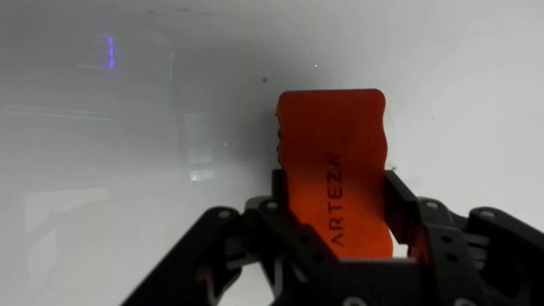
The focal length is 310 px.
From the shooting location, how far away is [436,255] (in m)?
0.089

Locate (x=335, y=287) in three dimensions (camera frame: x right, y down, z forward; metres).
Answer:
(0.015, 0.032, 0.075)

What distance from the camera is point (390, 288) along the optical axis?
3.36 inches

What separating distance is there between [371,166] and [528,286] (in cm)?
7.3

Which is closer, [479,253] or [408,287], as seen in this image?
[408,287]

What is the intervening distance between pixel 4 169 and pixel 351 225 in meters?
0.209

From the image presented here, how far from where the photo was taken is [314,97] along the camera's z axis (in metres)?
0.154

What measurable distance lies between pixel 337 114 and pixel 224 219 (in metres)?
0.077

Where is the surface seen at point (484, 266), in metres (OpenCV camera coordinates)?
(0.079, 0.042, 0.117)

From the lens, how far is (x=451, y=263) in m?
0.085

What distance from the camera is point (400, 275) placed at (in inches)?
3.54

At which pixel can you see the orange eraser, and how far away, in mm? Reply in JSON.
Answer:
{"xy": [334, 123], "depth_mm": 153}

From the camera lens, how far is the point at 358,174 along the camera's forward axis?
0.152 m

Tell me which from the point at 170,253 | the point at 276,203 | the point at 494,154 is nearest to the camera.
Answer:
the point at 170,253

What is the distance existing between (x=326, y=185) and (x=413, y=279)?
67 millimetres

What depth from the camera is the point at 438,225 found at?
0.105 meters

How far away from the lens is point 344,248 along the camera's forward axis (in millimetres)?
149

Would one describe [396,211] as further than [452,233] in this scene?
Yes
